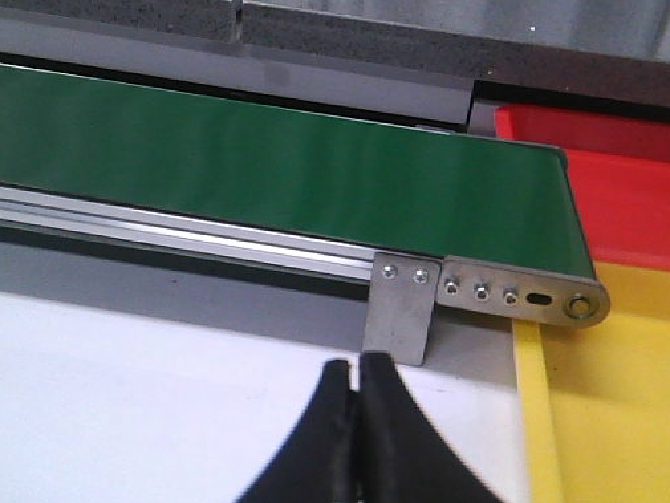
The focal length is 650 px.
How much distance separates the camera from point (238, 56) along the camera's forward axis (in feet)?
2.053

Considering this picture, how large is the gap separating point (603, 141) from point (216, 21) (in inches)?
14.49

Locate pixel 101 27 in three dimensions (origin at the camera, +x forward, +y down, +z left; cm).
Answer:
(62.9, -21.5, 22.3)

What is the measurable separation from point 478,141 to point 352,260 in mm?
159

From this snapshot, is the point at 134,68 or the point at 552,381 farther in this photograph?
the point at 134,68

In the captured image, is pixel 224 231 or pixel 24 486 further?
pixel 224 231

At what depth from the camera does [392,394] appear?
97 millimetres

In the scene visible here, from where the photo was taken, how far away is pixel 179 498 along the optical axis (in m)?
0.279

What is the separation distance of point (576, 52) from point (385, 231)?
320 mm

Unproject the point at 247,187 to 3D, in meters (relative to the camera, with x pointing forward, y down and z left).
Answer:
(0.358, -0.035, 0.048)

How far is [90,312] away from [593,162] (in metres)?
0.439

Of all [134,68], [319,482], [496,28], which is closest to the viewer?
[319,482]

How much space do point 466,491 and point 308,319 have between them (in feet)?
1.006

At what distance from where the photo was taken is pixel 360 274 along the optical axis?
0.328 meters

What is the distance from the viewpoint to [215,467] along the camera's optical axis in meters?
0.293

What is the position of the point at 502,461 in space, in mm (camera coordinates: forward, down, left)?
(306, 97, -77)

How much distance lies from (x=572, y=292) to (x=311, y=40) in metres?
0.375

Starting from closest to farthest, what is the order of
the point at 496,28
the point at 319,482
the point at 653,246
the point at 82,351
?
the point at 319,482 < the point at 82,351 < the point at 653,246 < the point at 496,28

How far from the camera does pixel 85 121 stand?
408 millimetres

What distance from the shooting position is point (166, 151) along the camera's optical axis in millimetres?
384

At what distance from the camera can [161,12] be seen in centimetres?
59.4

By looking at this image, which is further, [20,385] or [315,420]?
[20,385]

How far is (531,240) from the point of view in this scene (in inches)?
13.17
